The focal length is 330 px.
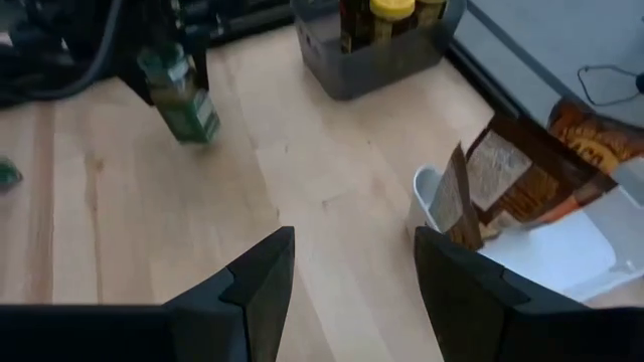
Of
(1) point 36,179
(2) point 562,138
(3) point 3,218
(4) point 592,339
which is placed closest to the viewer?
(4) point 592,339

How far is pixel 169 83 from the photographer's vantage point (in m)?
0.308

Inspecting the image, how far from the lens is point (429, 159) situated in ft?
1.260

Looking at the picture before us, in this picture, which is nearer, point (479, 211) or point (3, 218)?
point (479, 211)

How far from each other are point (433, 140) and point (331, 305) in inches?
8.97

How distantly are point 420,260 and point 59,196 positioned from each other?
43.8 centimetres

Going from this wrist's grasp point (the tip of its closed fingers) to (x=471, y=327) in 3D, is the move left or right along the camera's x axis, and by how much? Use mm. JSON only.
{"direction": "right", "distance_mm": 22}

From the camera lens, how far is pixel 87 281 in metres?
0.326

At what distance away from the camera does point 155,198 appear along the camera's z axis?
1.218 feet

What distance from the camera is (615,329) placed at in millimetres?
40

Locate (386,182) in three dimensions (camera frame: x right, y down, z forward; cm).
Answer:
(7.1, 0.2, 37.0)

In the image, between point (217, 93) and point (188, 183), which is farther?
point (217, 93)

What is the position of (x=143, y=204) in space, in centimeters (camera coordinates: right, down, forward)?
(-20.5, 2.7, 36.8)

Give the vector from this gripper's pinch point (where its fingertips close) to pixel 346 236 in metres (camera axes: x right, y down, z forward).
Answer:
(0.013, 0.039, 0.231)

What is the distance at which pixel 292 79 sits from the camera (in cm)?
46.1

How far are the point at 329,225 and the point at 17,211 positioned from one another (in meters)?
0.357

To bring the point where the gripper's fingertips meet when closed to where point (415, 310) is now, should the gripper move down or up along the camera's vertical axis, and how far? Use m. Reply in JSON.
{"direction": "down", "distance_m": 0.101}

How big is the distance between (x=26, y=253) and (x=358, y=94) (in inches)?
16.44

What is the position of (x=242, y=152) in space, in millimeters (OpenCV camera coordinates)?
(-100, -35, 400)

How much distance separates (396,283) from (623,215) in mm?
218

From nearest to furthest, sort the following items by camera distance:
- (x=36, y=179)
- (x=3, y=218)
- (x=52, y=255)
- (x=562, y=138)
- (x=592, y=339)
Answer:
(x=592, y=339) < (x=562, y=138) < (x=52, y=255) < (x=3, y=218) < (x=36, y=179)

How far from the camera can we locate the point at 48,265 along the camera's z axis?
0.336 m

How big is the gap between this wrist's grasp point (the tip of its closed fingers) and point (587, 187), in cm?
21.5

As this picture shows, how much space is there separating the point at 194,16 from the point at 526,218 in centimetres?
33.3

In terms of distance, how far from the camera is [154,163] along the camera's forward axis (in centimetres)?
39.7

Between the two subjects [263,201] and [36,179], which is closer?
[263,201]

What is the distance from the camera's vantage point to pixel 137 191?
37.8 cm
